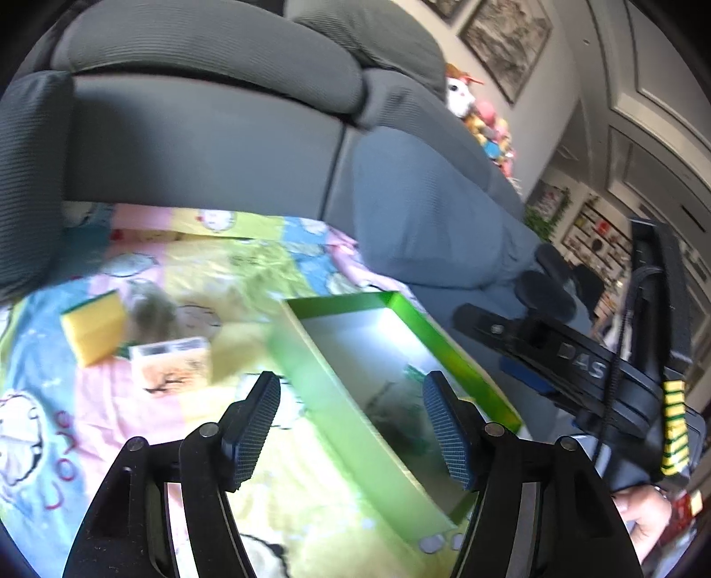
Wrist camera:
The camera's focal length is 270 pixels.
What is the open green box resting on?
A colourful cartoon-print sheet
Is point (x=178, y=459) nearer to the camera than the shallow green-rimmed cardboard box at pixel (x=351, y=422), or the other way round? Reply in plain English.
I'd say point (x=178, y=459).
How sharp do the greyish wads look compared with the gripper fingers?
The wads look blurry and smeared, while the gripper fingers are fairly crisp.
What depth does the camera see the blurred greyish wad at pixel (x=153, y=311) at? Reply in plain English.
Its depth is about 21.3 cm.
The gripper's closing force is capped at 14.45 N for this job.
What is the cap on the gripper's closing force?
The closing force is capped at 14.45 N.
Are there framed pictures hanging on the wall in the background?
Yes, there are
